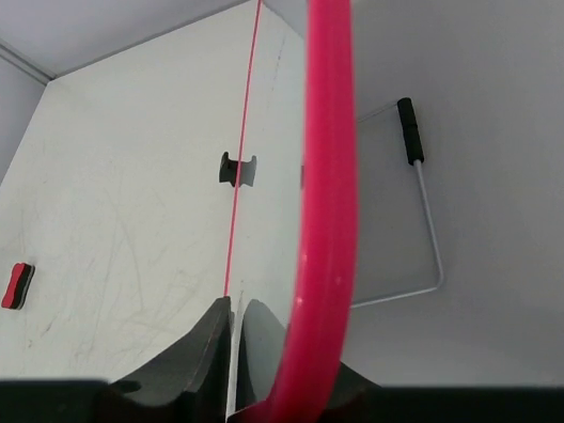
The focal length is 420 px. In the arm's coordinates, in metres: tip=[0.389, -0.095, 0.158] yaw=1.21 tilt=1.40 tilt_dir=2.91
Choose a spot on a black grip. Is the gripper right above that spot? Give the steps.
Black grip: pixel (409, 127)
Spot straight below the gripper: (395, 376)
Error right in the picture ≈ 0.042 m
Error up in the picture ≈ 0.167 m
Picture right, in the arm's axes = (cos(yaw), sin(yaw)) = (cos(1.21), sin(1.21)) = (0.353, 0.936)
Picture up, in the arm's axes = (-sin(yaw), cos(yaw)) = (-0.936, 0.353)
Move = error right × picture right + error up × picture up = 0.042 × (0.353, 0.936) + 0.167 × (-0.936, 0.353) = (-0.141, 0.098) m
Goal = tip + move = (0.389, -0.095) + (-0.141, 0.098) = (0.248, 0.003) m
Length of the move = √((-0.141)² + 0.098²) = 0.172 m
Lined up (within 0.02 m)? 0.172 ≥ 0.02, so no
